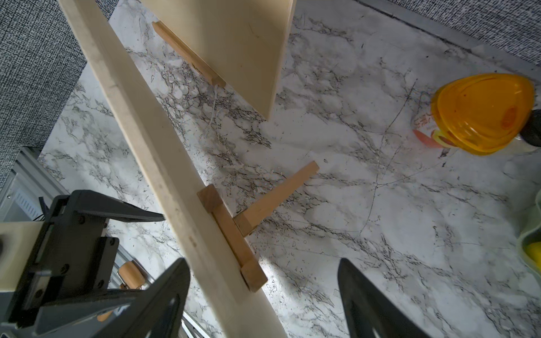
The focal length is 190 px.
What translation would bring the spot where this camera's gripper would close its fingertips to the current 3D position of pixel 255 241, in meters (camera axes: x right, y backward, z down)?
(-0.017, -0.295, 0.098)

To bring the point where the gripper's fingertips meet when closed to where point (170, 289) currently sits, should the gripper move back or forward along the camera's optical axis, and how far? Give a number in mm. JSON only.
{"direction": "back", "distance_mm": 18}

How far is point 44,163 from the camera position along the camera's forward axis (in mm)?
510

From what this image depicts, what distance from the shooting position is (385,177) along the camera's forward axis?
35.1 centimetres

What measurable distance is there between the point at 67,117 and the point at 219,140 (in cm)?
44.0

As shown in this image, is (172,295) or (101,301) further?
(101,301)

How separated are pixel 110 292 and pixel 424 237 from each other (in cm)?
45.7

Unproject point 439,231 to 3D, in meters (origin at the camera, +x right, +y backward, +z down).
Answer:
(0.309, -0.331, 0.111)

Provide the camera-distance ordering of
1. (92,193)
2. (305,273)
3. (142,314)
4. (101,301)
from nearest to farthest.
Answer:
(142,314)
(101,301)
(92,193)
(305,273)

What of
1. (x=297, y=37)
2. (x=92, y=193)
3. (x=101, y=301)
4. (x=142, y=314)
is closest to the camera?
(x=142, y=314)

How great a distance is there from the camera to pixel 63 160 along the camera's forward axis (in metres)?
0.498

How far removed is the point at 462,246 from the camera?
0.324 meters

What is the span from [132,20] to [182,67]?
19.9 centimetres

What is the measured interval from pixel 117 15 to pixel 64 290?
610mm

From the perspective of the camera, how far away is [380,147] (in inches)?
14.03

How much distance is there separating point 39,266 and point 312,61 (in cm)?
46.5

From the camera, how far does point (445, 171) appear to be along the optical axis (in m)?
0.334

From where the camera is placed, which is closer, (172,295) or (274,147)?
(172,295)

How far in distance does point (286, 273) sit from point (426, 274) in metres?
0.245

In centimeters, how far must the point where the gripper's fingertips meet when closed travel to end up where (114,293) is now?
17.4

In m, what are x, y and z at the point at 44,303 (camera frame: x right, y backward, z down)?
(-0.186, -0.161, 0.111)

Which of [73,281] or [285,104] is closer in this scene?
[73,281]

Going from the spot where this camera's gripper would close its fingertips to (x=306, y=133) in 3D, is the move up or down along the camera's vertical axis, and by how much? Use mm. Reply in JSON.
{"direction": "up", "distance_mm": 109}

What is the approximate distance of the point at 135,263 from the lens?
44.6cm

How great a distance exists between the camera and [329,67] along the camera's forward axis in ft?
1.263

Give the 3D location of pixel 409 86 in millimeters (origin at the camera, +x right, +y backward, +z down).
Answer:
(275, -355, -136)

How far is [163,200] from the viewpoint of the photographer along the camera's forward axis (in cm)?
9.4
